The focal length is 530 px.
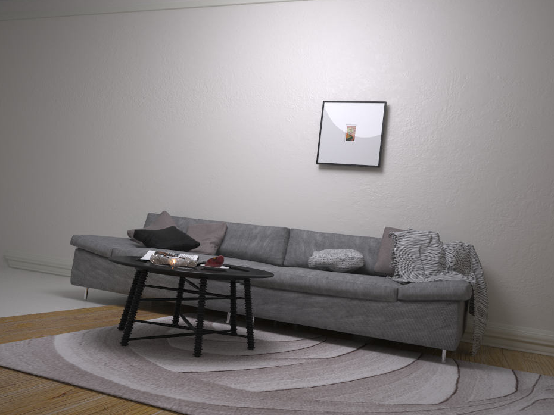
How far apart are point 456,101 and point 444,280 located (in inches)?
64.7

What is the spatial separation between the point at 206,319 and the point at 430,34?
9.82 feet

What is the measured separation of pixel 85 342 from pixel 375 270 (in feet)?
6.82

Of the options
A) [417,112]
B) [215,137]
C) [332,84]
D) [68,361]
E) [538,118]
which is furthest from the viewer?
[215,137]

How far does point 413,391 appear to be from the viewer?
2447 mm

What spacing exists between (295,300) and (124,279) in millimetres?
1390

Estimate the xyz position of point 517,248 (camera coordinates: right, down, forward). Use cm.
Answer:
(187, 32, 404)

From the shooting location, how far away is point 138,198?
5.48 meters

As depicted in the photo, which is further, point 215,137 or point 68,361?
point 215,137

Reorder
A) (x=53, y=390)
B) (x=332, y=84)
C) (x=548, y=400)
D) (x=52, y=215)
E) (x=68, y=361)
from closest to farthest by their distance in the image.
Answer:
1. (x=53, y=390)
2. (x=68, y=361)
3. (x=548, y=400)
4. (x=332, y=84)
5. (x=52, y=215)

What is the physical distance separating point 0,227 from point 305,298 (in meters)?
4.36

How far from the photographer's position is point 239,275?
2.72m

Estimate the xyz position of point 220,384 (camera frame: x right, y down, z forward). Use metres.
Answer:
(-0.24, 0.75, 2.24)

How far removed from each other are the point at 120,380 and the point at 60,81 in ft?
15.8

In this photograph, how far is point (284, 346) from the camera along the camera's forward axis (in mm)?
3175

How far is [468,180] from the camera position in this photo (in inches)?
167

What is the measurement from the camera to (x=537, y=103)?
409 centimetres

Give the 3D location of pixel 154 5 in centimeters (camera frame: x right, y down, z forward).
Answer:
(-130, -215, 562)

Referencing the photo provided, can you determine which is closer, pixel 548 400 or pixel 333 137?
pixel 548 400

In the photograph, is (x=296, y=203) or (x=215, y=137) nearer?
(x=296, y=203)

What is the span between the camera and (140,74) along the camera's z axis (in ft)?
18.5

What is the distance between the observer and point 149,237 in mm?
4351

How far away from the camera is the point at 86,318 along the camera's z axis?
11.3ft
